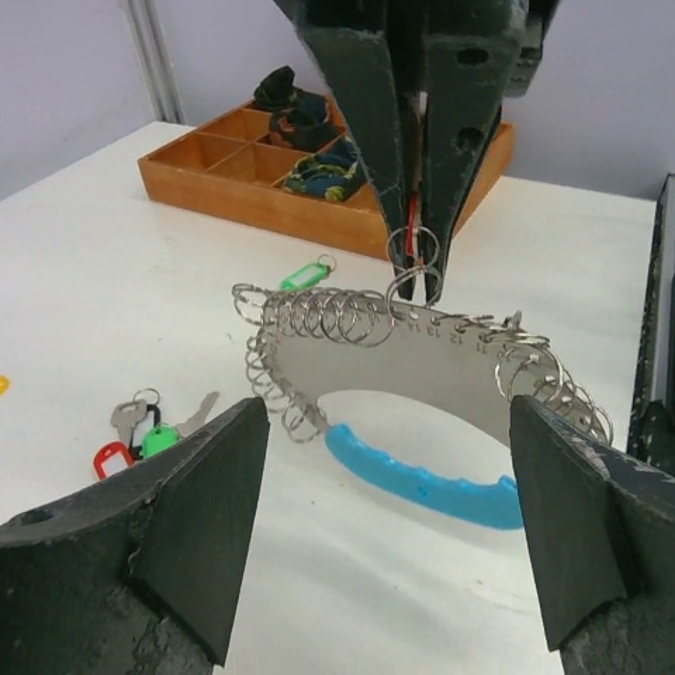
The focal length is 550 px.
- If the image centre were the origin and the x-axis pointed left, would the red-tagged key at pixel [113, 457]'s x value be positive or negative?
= positive
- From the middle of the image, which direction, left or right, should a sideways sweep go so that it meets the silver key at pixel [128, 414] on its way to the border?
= left
